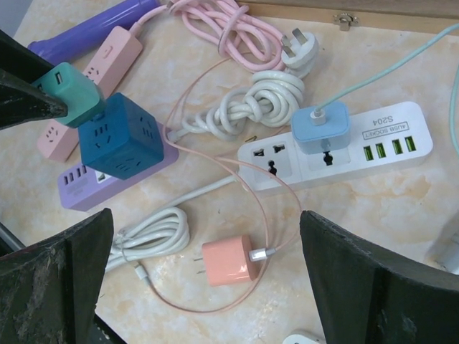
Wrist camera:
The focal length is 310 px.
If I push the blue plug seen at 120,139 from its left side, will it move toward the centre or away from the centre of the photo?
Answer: Toward the centre.
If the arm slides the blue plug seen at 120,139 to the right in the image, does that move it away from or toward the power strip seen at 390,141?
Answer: Toward.
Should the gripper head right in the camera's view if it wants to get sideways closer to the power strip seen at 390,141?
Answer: Yes.
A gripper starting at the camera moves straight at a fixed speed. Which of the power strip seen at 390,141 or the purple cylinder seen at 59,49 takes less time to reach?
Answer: The power strip.
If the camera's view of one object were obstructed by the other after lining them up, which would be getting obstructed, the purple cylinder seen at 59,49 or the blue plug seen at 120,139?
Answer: The purple cylinder.
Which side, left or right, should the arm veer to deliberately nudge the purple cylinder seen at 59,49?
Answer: Left.
